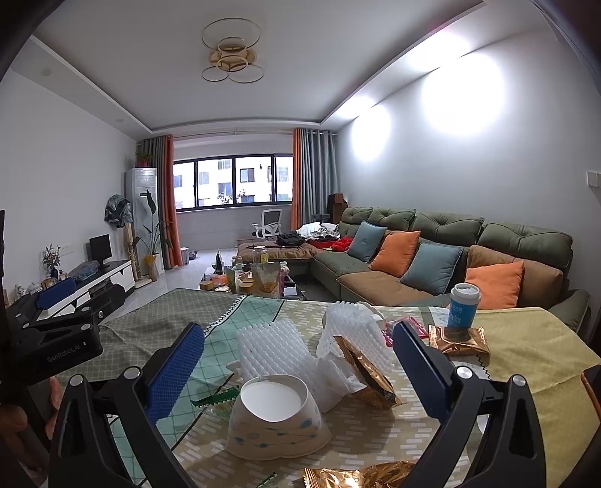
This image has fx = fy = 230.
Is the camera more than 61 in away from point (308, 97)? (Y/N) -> Y
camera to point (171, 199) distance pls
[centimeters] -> ~329.8 cm
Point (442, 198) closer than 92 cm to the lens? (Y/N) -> N
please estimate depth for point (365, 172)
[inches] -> ~118.2 in
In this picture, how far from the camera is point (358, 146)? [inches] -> ~121.3 in
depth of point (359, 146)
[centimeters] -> ~305.8 cm
